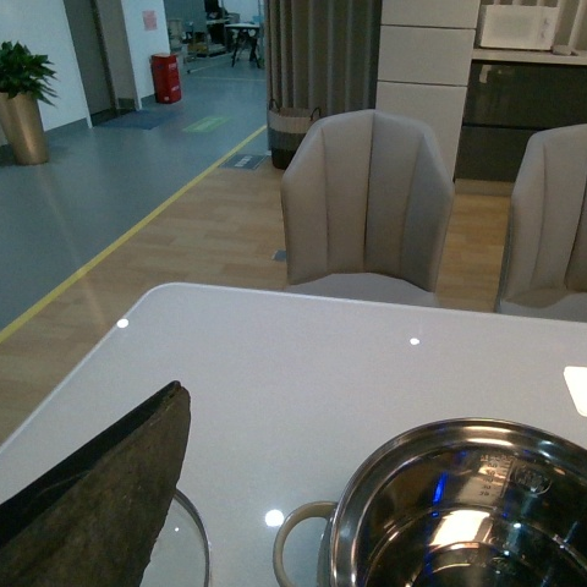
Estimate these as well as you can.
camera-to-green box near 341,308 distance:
Can't see any green box.
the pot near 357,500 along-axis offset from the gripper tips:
0.148 m.
